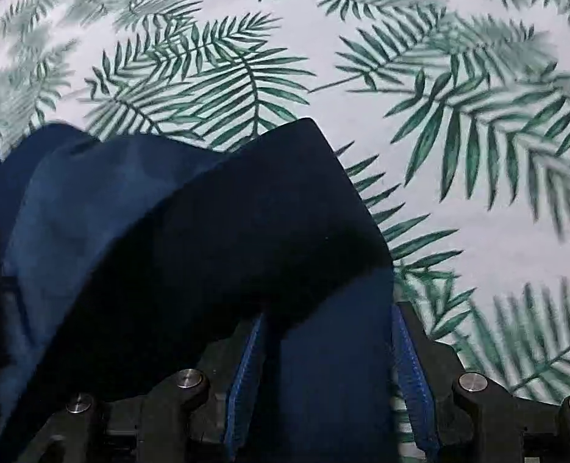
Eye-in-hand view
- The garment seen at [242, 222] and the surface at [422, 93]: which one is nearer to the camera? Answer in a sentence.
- It looks like the garment seen at [242, 222] is nearer.
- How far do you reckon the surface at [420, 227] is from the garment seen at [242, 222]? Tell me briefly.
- 7.8 cm or so.
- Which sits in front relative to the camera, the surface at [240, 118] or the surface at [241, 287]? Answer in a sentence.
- The surface at [241, 287] is in front.
